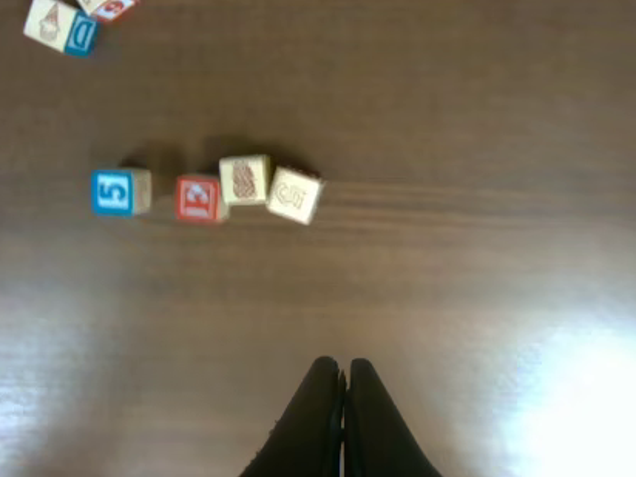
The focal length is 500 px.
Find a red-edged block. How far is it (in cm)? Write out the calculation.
Pixel: (201, 207)
Edges: (176, 199), (221, 199)
Apparent size = 221 - 176 = 45 px
Physical size ≈ 3.2 cm
Distance = focal length · physical size / apparent size = 500 · 3.2 / 45 = 35.6 cm
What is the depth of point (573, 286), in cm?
37.0
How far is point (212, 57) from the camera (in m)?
0.362
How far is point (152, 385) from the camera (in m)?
0.407
